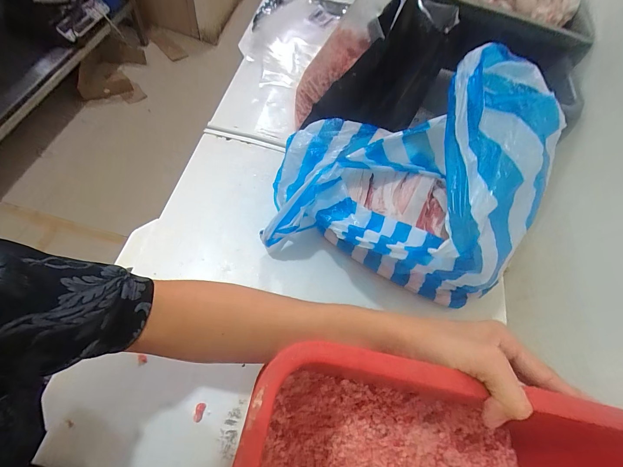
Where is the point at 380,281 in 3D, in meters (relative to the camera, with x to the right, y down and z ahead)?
(0.118, 0.081, 0.494)

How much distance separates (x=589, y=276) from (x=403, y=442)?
483 millimetres

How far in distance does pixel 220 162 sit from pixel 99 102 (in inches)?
72.79

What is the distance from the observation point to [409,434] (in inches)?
13.27

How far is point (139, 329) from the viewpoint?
28.9 cm

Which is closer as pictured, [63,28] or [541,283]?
[541,283]

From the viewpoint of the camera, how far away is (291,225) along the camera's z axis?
44.3cm

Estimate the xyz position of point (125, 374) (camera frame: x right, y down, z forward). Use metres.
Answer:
(-0.256, 0.195, 0.400)

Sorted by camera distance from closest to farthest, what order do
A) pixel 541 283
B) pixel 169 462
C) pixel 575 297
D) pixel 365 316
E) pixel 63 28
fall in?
pixel 365 316 < pixel 169 462 < pixel 575 297 < pixel 541 283 < pixel 63 28

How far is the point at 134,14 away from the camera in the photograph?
1.761 meters

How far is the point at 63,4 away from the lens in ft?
4.708

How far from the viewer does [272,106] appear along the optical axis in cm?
65.0

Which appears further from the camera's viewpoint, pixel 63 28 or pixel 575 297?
pixel 63 28

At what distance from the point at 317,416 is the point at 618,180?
68.6cm

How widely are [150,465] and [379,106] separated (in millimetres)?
652

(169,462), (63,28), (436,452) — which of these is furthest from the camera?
(63,28)

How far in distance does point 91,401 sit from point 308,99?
59.6cm

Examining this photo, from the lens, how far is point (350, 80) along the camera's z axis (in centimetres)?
50.1

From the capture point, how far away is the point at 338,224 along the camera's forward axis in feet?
1.571

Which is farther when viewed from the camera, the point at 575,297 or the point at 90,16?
the point at 90,16

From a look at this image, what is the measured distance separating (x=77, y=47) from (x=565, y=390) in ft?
6.937

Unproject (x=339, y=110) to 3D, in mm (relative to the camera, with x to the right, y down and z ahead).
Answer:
(55, -240, 566)

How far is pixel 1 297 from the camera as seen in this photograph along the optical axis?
215 millimetres
